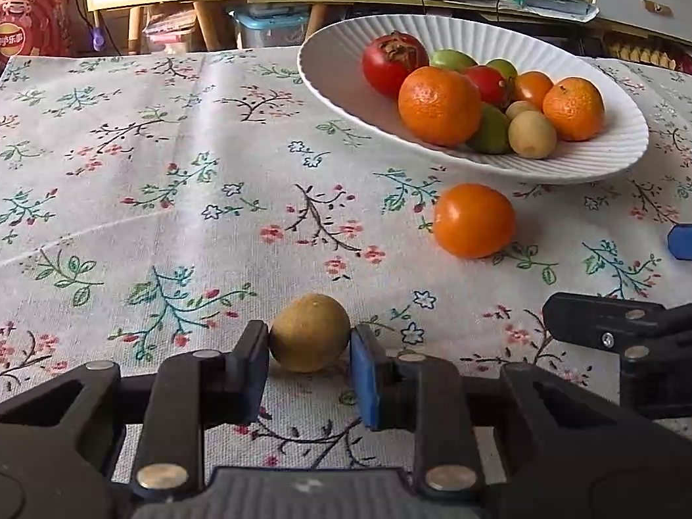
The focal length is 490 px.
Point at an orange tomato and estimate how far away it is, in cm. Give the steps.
Position in the image: (474, 221)
Opposite edges: (471, 259), (477, 183)
Size in pixels = √((477 − 471)² + (259 − 183)²) = 76 px
True size ≈ 3.2 cm
Depth = focal length × true size ÷ size in pixels = 490 × 3.2 ÷ 76 = 20.6 cm
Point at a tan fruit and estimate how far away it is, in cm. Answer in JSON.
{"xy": [532, 135], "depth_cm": 22.4}
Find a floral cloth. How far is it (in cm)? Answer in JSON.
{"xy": [123, 209], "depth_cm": 22.4}
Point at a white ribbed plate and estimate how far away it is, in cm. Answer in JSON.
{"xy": [328, 61], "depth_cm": 27.9}
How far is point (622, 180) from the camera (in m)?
0.250
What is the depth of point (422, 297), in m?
0.188
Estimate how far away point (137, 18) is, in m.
1.082
